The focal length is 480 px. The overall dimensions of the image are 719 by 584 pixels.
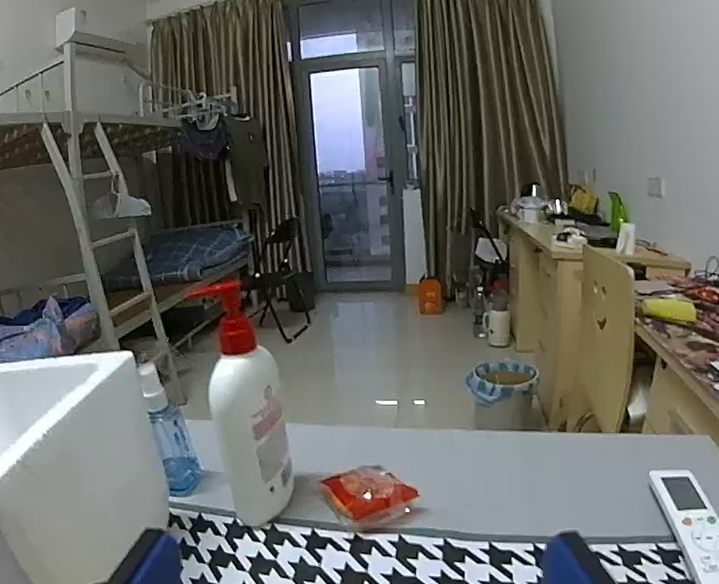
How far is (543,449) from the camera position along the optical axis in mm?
442

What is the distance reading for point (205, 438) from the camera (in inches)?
19.94

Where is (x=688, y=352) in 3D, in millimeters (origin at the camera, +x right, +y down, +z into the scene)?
(559, 72, 676)

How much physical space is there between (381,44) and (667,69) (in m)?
2.59

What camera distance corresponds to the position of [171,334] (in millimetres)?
2996

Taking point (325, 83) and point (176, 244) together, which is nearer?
point (176, 244)

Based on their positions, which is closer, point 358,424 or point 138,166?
point 358,424

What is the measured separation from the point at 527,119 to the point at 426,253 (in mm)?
1375

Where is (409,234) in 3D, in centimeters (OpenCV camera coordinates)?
(41.0, -47.8, 393.8)

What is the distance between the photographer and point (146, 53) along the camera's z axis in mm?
3713

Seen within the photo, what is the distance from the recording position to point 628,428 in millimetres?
909

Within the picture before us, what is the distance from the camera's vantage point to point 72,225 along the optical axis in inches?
117.29

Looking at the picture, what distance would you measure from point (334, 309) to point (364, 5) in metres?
2.64

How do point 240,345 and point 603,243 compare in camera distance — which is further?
point 603,243

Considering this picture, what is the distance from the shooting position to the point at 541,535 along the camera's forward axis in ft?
1.06

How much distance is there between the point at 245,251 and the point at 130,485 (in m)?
3.54

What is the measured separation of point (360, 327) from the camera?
10.666 feet
